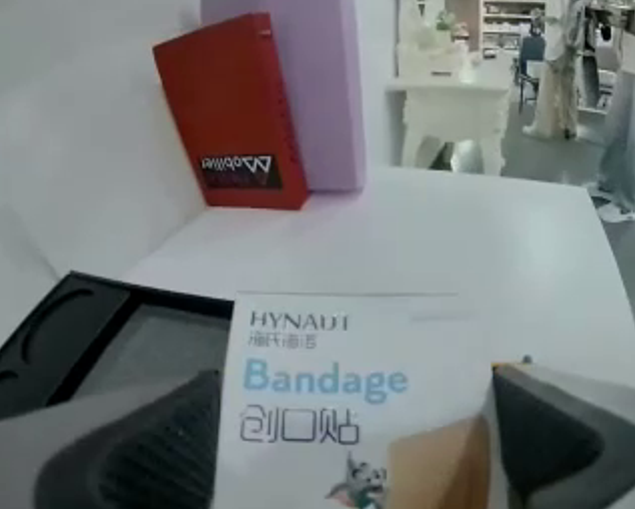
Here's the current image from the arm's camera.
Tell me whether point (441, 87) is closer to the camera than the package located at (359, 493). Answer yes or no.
No.

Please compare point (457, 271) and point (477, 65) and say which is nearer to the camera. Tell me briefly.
Going with point (457, 271).

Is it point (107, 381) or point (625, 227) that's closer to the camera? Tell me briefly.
Point (107, 381) is nearer the lens.

